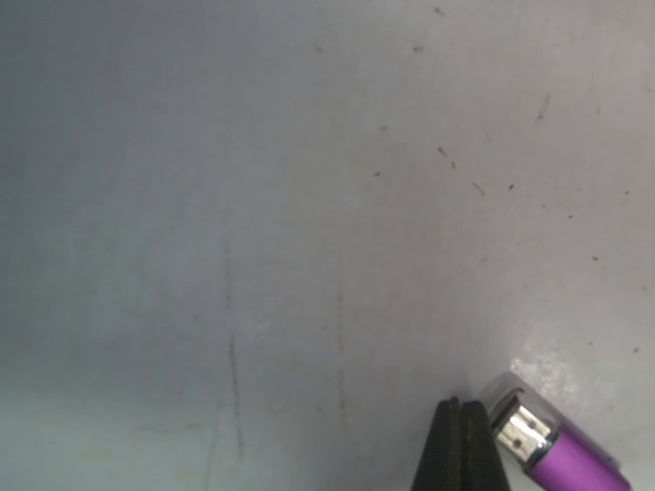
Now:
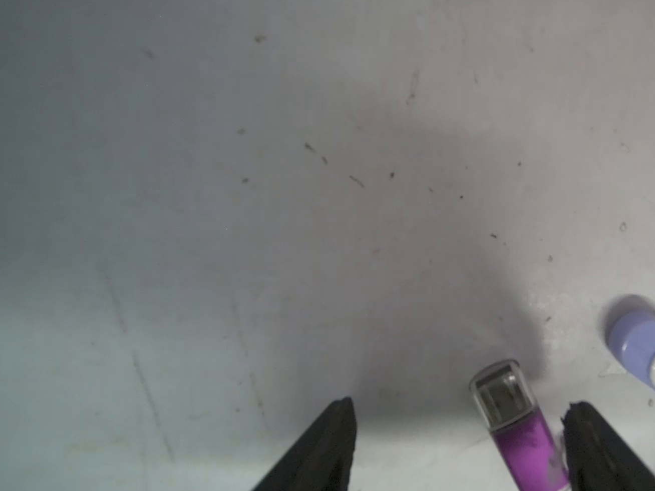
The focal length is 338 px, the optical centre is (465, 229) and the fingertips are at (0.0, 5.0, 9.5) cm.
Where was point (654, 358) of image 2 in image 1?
out of view
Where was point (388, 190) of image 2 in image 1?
[505, 201]
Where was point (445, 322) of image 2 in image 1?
[537, 340]
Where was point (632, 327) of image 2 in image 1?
out of view
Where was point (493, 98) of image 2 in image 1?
[610, 128]
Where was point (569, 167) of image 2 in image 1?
out of view
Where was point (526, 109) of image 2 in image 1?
[639, 142]
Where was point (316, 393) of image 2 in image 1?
[401, 400]
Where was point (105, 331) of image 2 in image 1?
[210, 306]
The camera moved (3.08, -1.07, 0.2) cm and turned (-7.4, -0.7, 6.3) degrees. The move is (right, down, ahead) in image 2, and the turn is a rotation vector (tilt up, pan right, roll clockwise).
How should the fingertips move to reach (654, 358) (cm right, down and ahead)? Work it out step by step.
In image 1: out of view, so can't triangulate
Depth by eye ~ 10.3 cm
Right of the camera ~ 5.8 cm
Down from the camera ~ 3.7 cm
Offset = (right, down, depth) - fingertips = (5.8, 3.7, 10.3) - (0.0, 5.0, 9.5) = (5.8, -1.3, 0.8) cm
If I closed now, would that point be between the fingertips? no
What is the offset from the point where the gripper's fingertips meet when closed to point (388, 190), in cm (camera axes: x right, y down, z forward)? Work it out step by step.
In image 1: (505, 201)
Lens distortion: small
With the camera's turn undone = (505, 201) rotated by (7.4, 0.7, -6.3) degrees = (504, 152)
Shift in x = 504 - 388 = 116 px
Pixels from centre = 504 - 465 = 39 px
Depth = (focal length * move right - pixels from centre * move ahead) / shift = (338 * 3.08 - 39 * 0.2) / 116 = (1041.04 - 7.8) / 116 = 1033.24 / 116 = 8.9 cm
Right of the camera = (x - centre x) * depth / focal length = (388 - 465) * 8.9 / 338 = -2.0 cm
Down from the camera = (y - centre y) * depth / focal length = (190 - 229) * 8.9 / 338 = -1.0 cm
Offset = (right, down, depth) - fingertips = (-2.0, -1.0, 8.9) - (0.0, 5.0, 9.5) = (-2.0, -6.0, -0.6) cm
If I closed now, would that point be between the fingertips? no
